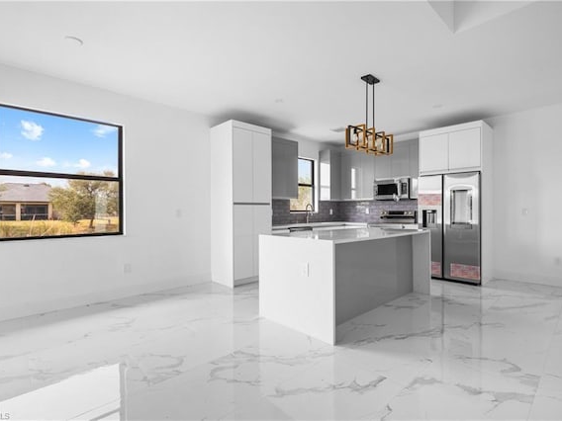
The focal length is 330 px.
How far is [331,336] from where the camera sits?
267 cm

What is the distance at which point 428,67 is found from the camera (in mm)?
3330

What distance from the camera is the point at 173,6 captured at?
7.74 ft

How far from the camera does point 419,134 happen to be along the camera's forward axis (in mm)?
5712

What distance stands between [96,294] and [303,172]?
434 centimetres

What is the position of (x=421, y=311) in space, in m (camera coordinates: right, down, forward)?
(1.49, 1.07, 3.49)

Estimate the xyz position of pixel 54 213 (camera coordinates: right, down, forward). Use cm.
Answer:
(-254, 4, 372)

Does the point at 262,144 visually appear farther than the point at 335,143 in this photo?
No

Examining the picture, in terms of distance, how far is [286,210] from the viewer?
6.36 meters

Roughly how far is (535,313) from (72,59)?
527 centimetres

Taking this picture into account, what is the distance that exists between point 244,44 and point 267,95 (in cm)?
129

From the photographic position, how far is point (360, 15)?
245 centimetres

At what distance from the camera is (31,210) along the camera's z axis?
3537 millimetres

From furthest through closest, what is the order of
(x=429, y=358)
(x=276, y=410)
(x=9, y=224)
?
(x=9, y=224), (x=429, y=358), (x=276, y=410)

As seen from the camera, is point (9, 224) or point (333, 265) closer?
point (333, 265)

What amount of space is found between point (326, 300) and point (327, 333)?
0.86 feet

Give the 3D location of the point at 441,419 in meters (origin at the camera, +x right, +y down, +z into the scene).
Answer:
(0.83, 1.08, 1.71)

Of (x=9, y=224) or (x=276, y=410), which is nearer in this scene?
(x=276, y=410)

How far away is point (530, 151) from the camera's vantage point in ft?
15.8

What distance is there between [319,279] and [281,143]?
3.32m

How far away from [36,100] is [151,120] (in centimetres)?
126

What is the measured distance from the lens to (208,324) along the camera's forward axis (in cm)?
315

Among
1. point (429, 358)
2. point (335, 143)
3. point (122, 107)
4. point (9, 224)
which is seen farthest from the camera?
point (335, 143)
